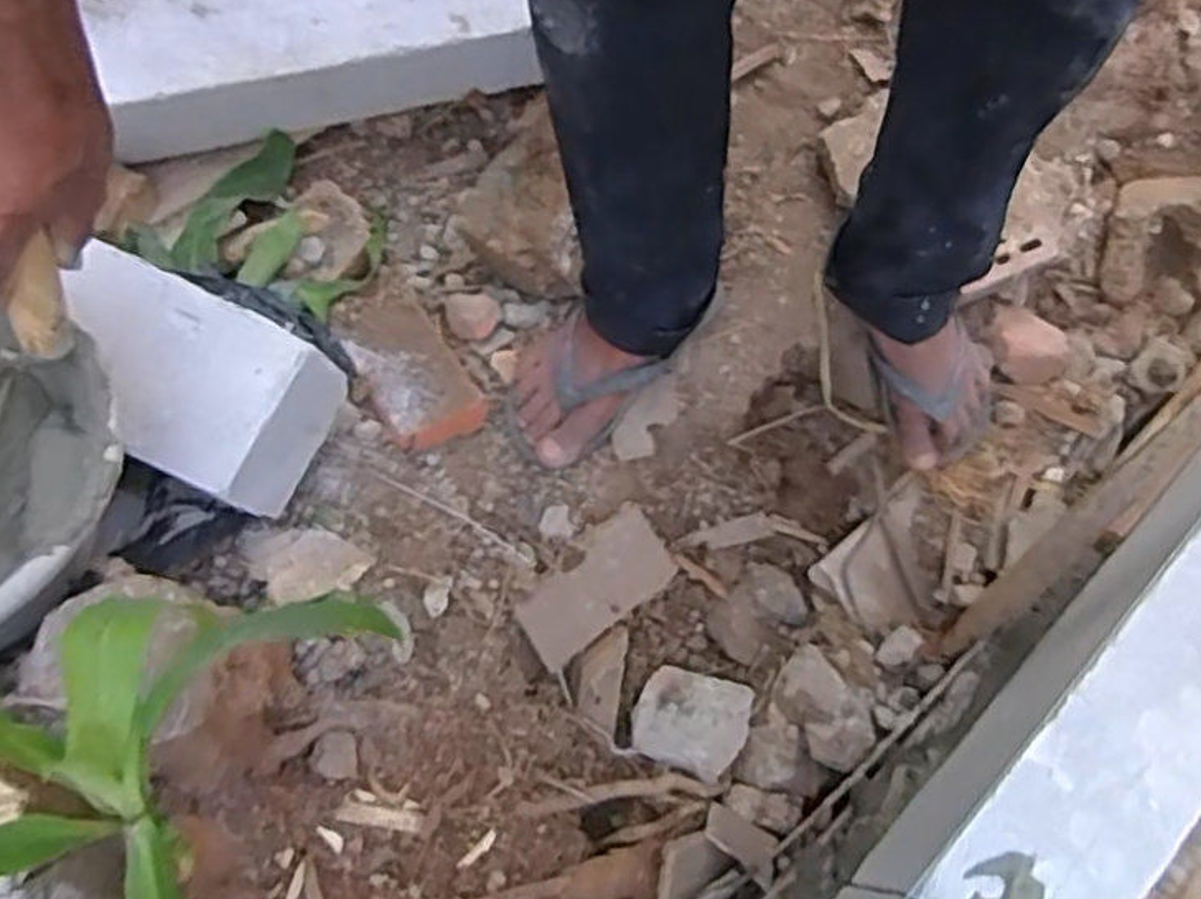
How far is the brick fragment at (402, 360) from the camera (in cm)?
84.3
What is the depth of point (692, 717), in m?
0.846
